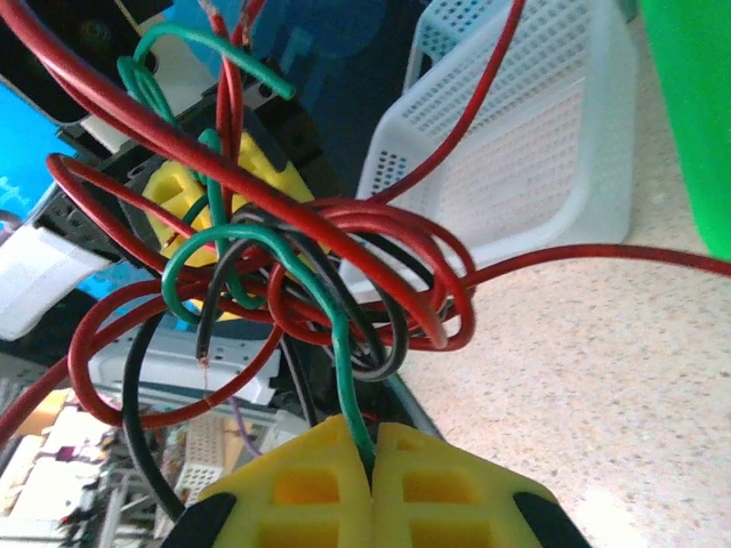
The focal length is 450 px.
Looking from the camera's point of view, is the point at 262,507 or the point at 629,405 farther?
the point at 629,405

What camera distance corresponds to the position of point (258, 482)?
6.7 cm

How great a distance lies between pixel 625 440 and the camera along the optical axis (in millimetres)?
301

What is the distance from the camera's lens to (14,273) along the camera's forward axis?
330 millimetres

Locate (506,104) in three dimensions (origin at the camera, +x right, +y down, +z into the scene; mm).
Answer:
(158, -198, 504)

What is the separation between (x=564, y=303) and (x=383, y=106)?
20.83 inches

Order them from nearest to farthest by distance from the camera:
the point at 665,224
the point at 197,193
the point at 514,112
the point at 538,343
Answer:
1. the point at 197,193
2. the point at 665,224
3. the point at 538,343
4. the point at 514,112

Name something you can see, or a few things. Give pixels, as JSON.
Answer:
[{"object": "single green cable", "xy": [344, 344]}]

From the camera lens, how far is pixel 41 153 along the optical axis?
2.114 ft

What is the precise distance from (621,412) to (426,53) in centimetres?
56.0

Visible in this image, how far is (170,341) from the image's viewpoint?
0.48 m

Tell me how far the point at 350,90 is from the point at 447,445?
759 millimetres

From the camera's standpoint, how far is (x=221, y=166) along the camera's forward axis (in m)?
0.07

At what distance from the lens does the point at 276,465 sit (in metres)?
0.07

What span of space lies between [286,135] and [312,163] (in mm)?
17

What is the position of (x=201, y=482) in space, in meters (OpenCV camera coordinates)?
(-0.351, 0.433, 0.942)

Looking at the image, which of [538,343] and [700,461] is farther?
[538,343]

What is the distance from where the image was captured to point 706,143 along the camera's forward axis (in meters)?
0.22
